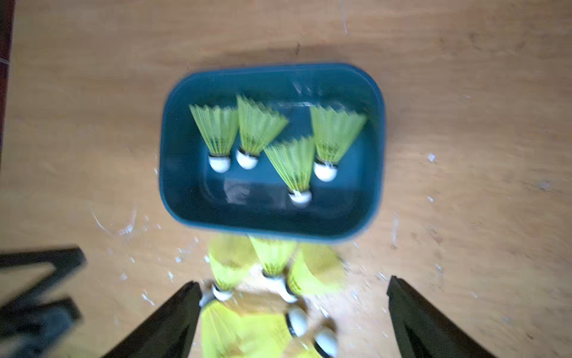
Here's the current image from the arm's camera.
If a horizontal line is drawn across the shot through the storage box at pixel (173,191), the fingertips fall below it.
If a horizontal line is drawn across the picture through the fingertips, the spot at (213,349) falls below it.
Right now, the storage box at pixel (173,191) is 20.2 centimetres from the gripper tips.
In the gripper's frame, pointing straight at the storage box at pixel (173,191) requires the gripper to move down.
